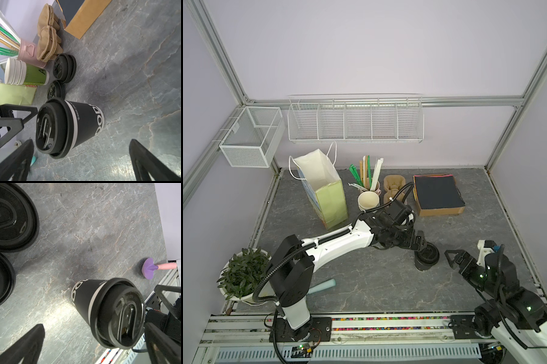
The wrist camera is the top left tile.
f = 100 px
Which way is the pink cup seen at (27, 50) from the fingertips, left or right, and how far? A rough figure will do.
8 inches to the left
how far is the pink cup seen at (27, 50) in front of gripper along the direction its pointing
A rough figure will do.
14 inches
